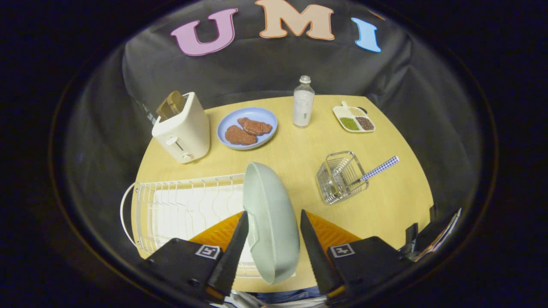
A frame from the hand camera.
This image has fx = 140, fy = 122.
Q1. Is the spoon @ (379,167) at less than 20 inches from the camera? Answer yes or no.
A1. Yes.

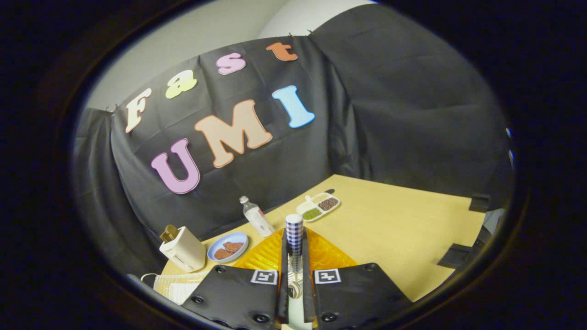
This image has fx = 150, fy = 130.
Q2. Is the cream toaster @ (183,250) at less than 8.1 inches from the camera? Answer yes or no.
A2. No.

